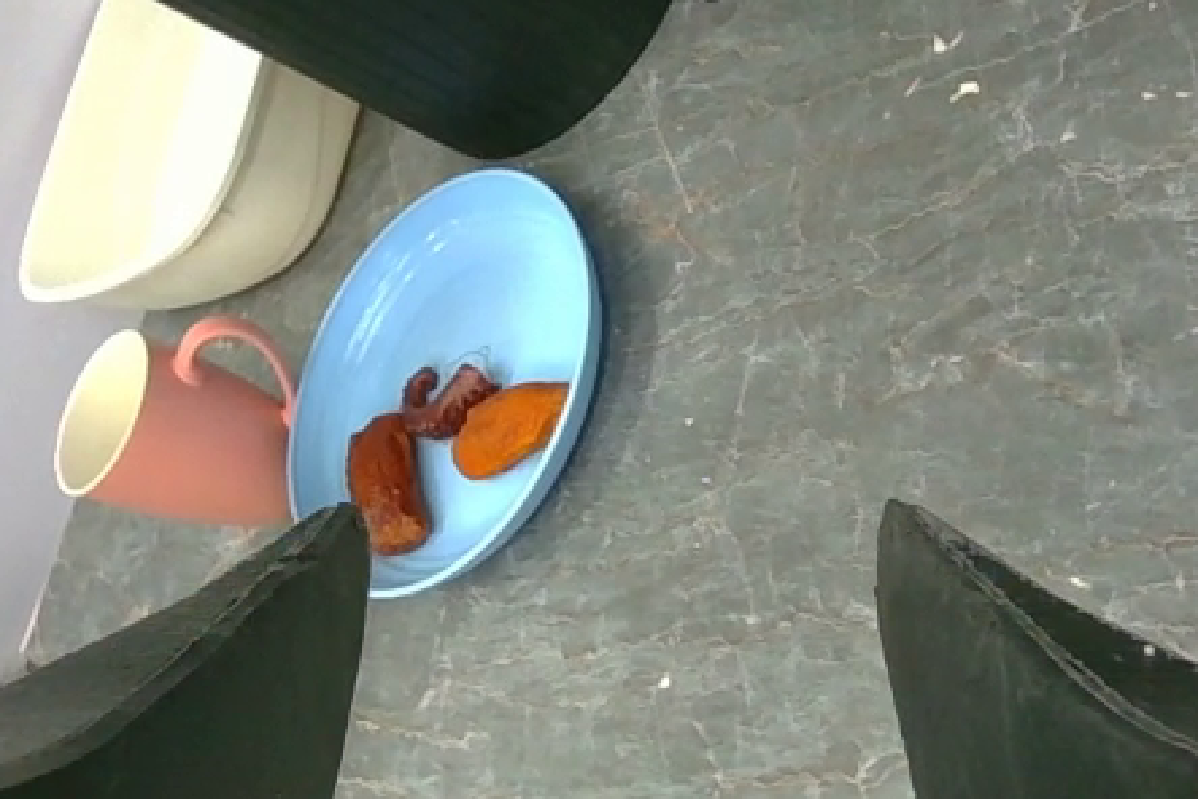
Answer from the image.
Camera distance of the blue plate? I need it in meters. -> 0.552 metres
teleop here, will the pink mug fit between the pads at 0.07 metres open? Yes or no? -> No
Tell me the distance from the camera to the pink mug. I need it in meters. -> 0.533 metres
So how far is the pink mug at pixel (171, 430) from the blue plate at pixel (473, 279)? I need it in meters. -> 0.155 metres
